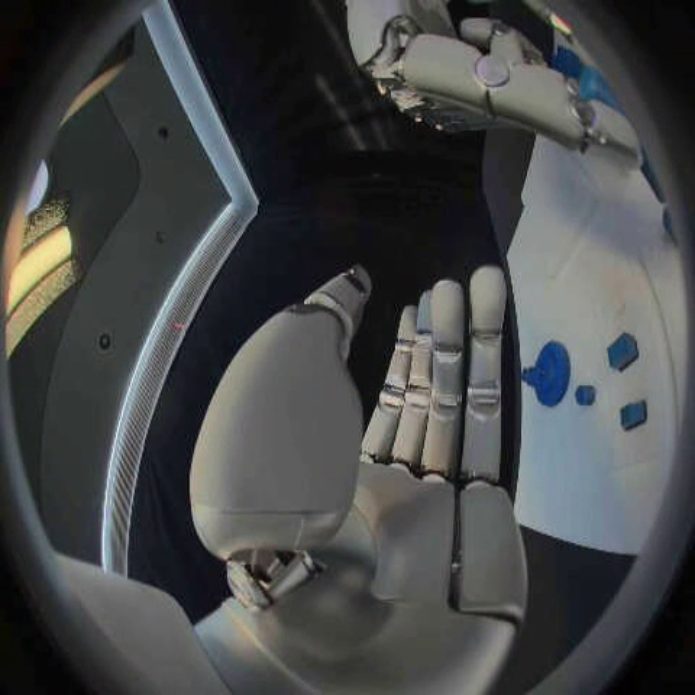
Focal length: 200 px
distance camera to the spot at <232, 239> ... 128 centimetres
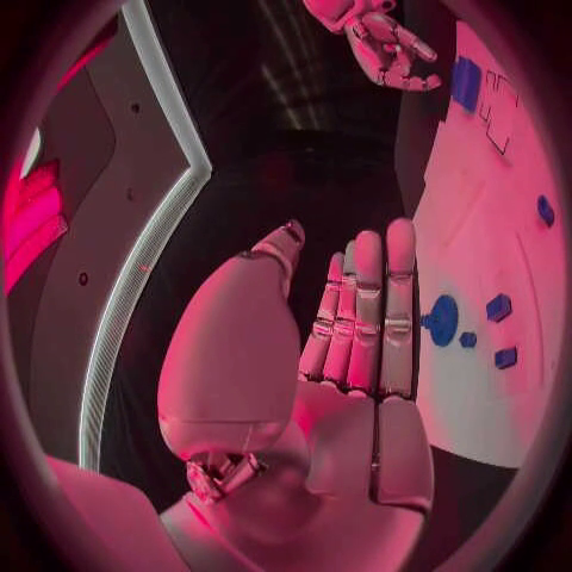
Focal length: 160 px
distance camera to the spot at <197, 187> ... 132 centimetres
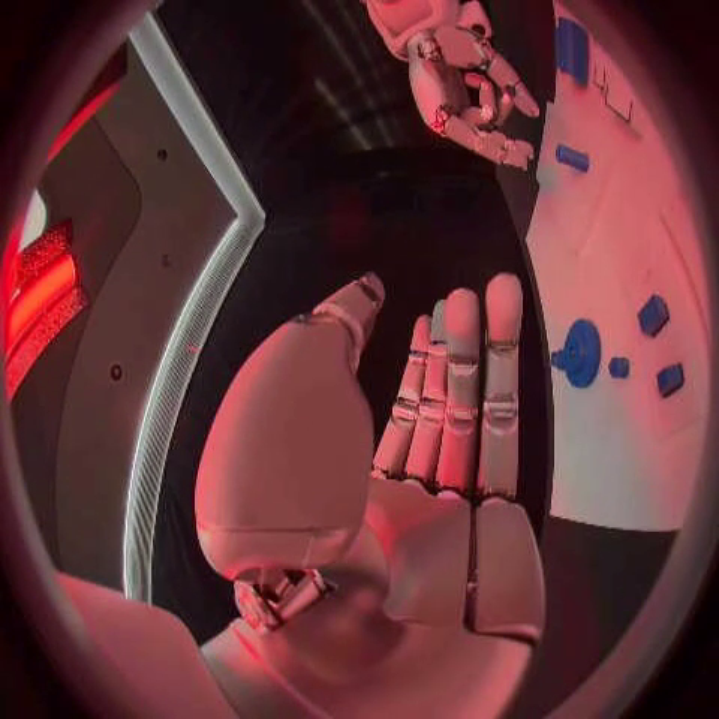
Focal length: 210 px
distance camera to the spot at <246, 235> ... 132 centimetres
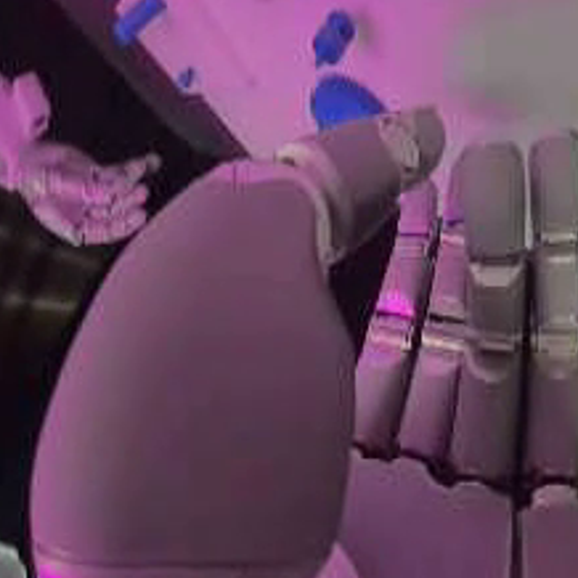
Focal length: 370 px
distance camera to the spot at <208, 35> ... 24 centimetres
